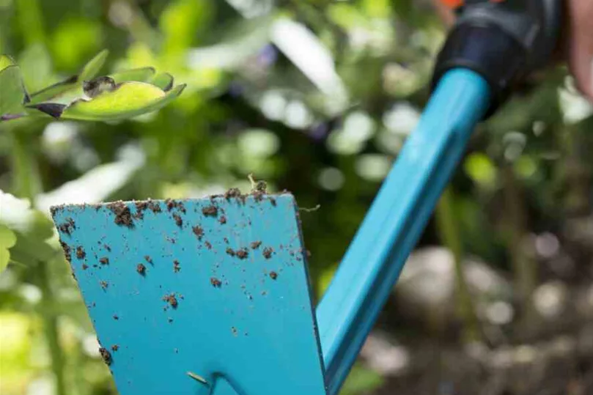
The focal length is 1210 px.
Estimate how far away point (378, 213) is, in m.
0.47
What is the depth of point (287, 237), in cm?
38.4
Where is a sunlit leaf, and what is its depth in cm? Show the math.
Position in the image: (122, 102)
Opposite edges: (54, 116), (185, 86)
Size in pixels = sqrt((185 - 54)^2 + (116 - 86)^2) = 134 px
True size: about 4.2 cm
Distance = focal length * true size / size in pixels = 1210 * 4.2 / 134 = 37.9 cm
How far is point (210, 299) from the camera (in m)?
0.40
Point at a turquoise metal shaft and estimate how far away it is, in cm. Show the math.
Position in the image: (398, 221)
Opposite edges: (328, 391), (471, 72)
Size in pixels = sqrt((471 - 328)^2 + (391 - 72)^2) = 350 px
True size: about 13.5 cm
Distance = focal length * true size / size in pixels = 1210 * 13.5 / 350 = 46.7 cm
